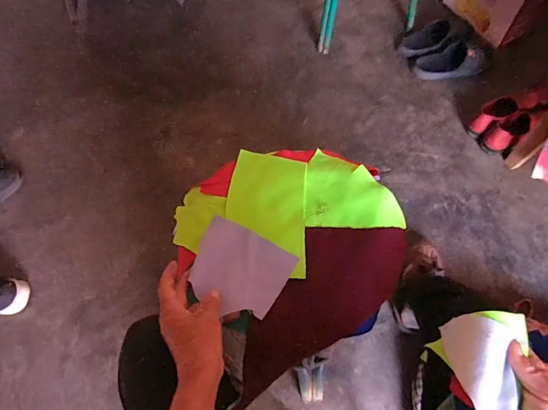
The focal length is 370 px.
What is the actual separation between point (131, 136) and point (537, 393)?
1.082m

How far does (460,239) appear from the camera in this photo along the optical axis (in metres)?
0.929

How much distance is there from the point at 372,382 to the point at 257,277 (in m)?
0.485

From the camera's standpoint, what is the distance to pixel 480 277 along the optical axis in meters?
0.891

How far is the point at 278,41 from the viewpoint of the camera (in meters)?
1.306

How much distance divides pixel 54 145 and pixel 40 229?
0.861 feet

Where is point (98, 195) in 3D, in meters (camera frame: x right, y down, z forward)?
(-0.505, -0.027, 1.056)

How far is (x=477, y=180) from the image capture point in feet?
3.281

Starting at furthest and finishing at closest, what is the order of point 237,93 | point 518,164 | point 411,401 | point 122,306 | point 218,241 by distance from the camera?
point 237,93 > point 518,164 > point 122,306 > point 411,401 > point 218,241

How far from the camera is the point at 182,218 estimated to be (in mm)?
544

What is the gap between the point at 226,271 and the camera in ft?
1.565

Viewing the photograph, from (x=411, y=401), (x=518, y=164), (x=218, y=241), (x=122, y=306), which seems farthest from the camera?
(x=518, y=164)

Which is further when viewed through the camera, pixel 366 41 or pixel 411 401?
pixel 366 41

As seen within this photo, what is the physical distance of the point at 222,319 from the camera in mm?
447

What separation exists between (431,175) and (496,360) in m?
0.709

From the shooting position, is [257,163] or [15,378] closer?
[257,163]

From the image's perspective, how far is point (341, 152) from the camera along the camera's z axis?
1.068 metres

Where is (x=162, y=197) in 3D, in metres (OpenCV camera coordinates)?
(-0.313, -0.020, 1.033)

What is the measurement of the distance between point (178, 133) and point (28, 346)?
2.199 feet

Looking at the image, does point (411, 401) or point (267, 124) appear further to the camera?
point (267, 124)

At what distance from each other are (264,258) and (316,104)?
77.0 cm

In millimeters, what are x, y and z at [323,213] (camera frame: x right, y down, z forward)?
(69, 12, 517)

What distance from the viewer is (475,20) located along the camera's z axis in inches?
48.51
